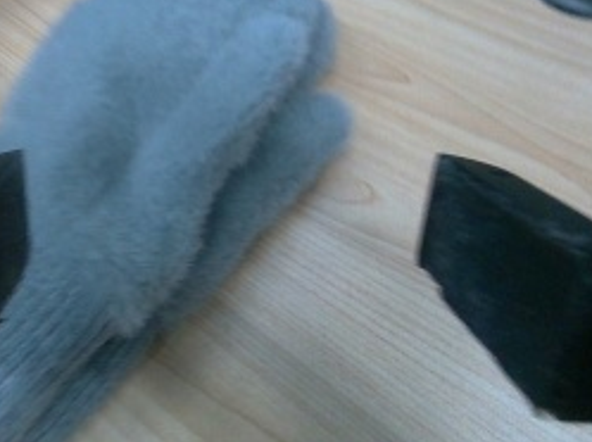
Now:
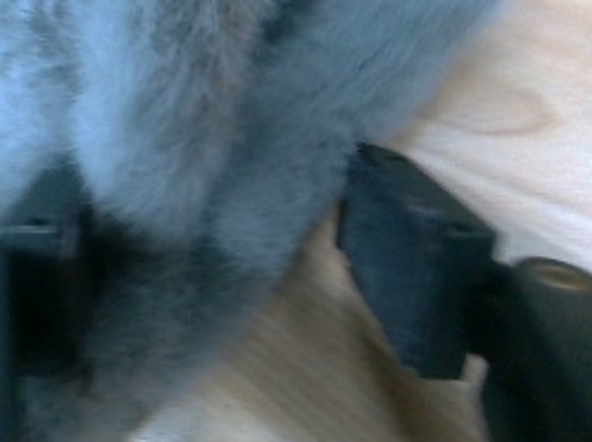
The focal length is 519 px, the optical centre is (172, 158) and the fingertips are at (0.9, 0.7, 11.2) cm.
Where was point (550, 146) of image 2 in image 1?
[377, 210]
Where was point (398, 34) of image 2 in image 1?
[302, 146]
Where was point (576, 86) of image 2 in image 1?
[388, 181]
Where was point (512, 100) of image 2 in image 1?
[357, 186]
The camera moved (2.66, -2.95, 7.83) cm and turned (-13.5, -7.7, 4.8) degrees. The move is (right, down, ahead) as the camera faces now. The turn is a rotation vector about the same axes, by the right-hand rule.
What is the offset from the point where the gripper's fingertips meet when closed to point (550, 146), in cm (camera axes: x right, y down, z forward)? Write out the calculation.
In image 1: (377, 210)
Lens distortion: small
With the camera's turn undone = (377, 210) rotated by (13.5, 7.7, -4.8) degrees = (464, 65)
Parallax in x = 464 - 550 = -86 px
Pixels from centre = 464 - 172 = 292 px
Depth = (focal length · move right - pixels from centre · move ahead) / parallax = (519 · 2.66 - 292 · 7.83) / (-86) = (1380.54 - 2286.36) / (-86) = -905.82 / (-86) = 10.5 cm
Right of the camera = (x - centre x) · depth / focal length = (550 - 172) · 10.5 / 519 = 7.6 cm
Down from the camera = (y - centre y) · depth / focal length = (146 - 158) · 10.5 / 519 = -0.2 cm
Offset = (right, down, depth) - fingertips = (7.6, -0.2, 10.5) - (0.9, 0.7, 11.2) = (6.7, -0.9, -0.7) cm
Between the fingers? no
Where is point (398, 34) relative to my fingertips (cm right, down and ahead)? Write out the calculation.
In image 1: (302, 146)
Lens distortion: small
With the camera's turn undone = (302, 146) rotated by (13.5, 7.7, -4.8) degrees = (379, 2)
Parallax in y = 2 - 34 = -32 px
Pixels from centre = 2 - 158 = -156 px
Depth = (focal length · move down - pixels from centre · move ahead) / parallax = (519 · (-2.95) - (-156) · 7.83) / (-32) = (-1531.05 - (-1221.48)) / (-32) = -309.57 / (-32) = 9.7 cm
Right of the camera = (x - centre x) · depth / focal length = (398 - 172) · 9.7 / 519 = 4.2 cm
Down from the camera = (y - centre y) · depth / focal length = (34 - 158) · 9.7 / 519 = -2.3 cm
Offset = (right, down, depth) - fingertips = (4.2, -2.3, 9.7) - (0.9, 0.7, 11.2) = (3.3, -3.0, -1.5) cm
Between the fingers? no
